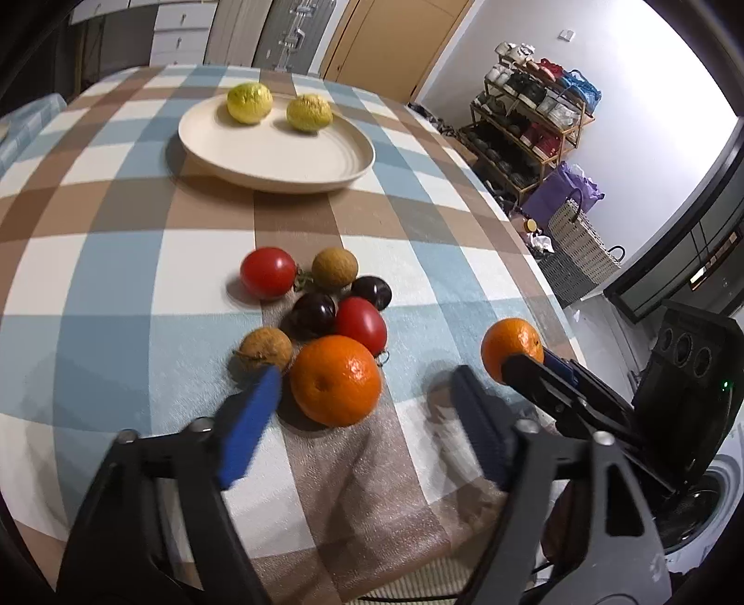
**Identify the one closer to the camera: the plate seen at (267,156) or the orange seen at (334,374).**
The orange sits closer.

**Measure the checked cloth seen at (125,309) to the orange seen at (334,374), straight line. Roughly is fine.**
My estimate is 12 centimetres.

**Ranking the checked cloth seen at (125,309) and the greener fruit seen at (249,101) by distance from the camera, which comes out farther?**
the greener fruit

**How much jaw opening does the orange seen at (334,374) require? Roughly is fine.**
4 centimetres or so.

